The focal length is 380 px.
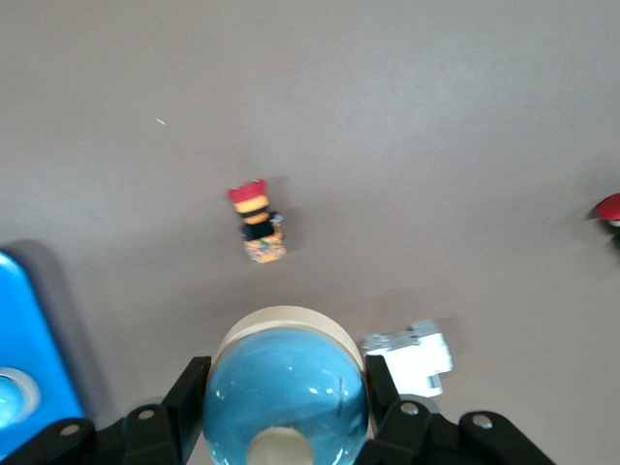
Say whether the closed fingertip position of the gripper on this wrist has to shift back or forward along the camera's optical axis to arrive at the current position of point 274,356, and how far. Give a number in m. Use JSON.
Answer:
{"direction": "back", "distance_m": 0.046}

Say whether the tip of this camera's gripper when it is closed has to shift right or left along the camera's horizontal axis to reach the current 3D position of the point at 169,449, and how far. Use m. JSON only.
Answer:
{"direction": "left", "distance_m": 0.023}

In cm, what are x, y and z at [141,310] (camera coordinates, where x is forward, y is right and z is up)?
(40.9, -18.6, -8.4)

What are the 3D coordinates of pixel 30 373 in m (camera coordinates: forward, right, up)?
(0.425, -0.322, -0.160)

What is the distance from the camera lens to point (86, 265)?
0.40m

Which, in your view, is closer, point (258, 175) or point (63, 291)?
point (258, 175)

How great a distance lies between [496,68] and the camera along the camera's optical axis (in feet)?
1.15

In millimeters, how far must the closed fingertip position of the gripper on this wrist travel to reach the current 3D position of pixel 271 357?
51

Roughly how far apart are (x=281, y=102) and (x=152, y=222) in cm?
18.1

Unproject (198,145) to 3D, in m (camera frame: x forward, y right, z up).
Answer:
(0.373, -0.113, 0.088)

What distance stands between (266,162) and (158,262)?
0.517ft

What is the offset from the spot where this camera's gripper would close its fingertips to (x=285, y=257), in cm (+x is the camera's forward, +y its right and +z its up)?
(22.8, -1.7, 3.6)

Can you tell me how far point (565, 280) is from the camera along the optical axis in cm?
38.5

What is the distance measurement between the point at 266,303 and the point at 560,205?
316 mm

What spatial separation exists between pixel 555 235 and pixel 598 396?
192 millimetres

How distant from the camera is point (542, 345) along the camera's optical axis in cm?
40.0

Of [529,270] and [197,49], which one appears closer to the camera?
[197,49]

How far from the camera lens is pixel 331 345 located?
0.13 m

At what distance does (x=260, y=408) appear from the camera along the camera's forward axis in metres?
0.11

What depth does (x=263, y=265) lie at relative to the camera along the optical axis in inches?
15.53

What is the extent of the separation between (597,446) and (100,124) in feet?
2.10

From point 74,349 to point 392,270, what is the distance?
0.37m

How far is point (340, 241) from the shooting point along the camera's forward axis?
0.39 metres

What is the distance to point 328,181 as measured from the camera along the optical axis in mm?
375

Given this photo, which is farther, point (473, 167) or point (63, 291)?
point (63, 291)
